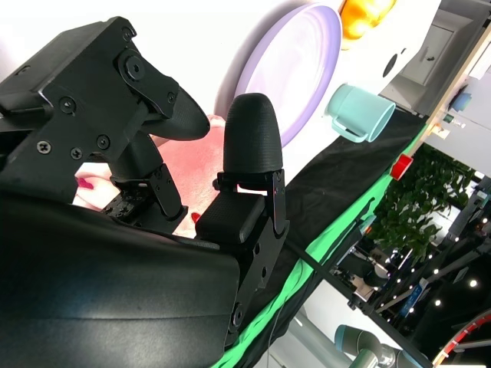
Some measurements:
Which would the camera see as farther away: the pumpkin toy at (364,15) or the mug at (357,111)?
The mug, by depth.
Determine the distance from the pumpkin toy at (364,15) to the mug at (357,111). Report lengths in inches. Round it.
It comes to 7 in.
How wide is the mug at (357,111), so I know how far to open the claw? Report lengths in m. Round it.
roughly 0.11 m
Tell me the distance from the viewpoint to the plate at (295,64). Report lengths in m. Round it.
It's 0.37 m away.
